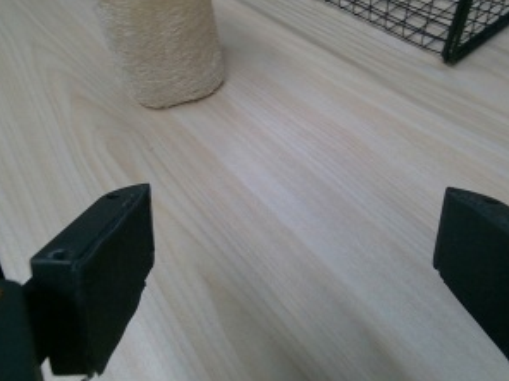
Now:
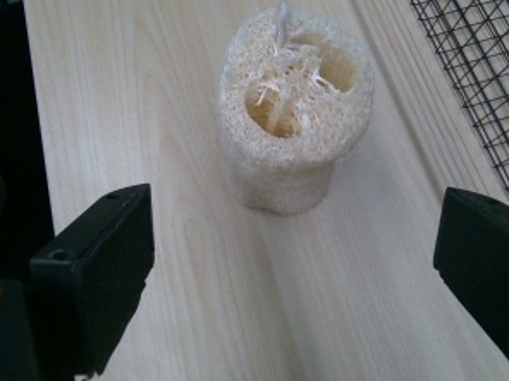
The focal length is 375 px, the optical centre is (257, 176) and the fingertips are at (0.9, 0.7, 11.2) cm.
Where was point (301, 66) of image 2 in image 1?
out of view
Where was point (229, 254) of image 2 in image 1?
[155, 147]
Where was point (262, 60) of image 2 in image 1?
out of view
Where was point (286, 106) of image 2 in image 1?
out of view
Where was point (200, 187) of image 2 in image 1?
[113, 115]
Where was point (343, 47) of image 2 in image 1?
out of view
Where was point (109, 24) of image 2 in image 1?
[8, 53]
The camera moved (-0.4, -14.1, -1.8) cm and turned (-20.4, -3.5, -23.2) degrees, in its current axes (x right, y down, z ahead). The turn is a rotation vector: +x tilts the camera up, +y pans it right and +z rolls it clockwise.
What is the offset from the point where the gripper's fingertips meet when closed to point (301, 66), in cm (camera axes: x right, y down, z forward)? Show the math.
Same point in image 1: out of view, so can't triangulate
Estimated depth ≈ 13.9 cm
Right of the camera = (x − centre x) × depth ÷ focal length = (301 − 257) × 13.9 ÷ 375 = 1.6 cm
Down from the camera = (y − centre y) × depth ÷ focal length = (66 − 176) × 13.9 ÷ 375 = -4.1 cm
Offset = (right, down, depth) − fingertips = (1.6, -4.1, 13.9) − (0.9, 0.7, 11.2) = (0.7, -4.8, 2.7) cm
If I closed now, would that point be between the fingertips? no
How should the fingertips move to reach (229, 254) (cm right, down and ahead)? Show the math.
Same point in image 1: (155, 147)
Lens distortion: small
Without the rotation = (155, 147) rotated by (20.4, 3.5, 23.2) degrees = (219, -31)
Disparity in y = -31 − 254 = -285 px
Pixels from centre = -31 − 176 = -207 px
Depth = (focal length × move down − pixels from centre × move ahead) ÷ disparity = (375 × (-14.1) − (-207) × (-1.8)) ÷ (-285) = (-5287.5 − 372.6) ÷ (-285) = -5660.1 ÷ (-285) = 19.9 cm
Right of the camera = (x − centre x) × depth ÷ focal length = (229 − 257) × 19.9 ÷ 375 = -1.5 cm
Down from the camera = (y − centre y) × depth ÷ focal length = (254 − 176) × 19.9 ÷ 375 = 4.1 cm
Offset = (right, down, depth) − fingertips = (-1.5, 4.1, 19.9) − (0.9, 0.7, 11.2) = (-2.4, 3.4, 8.7) cm
If I closed now, would that point be between the fingertips? no
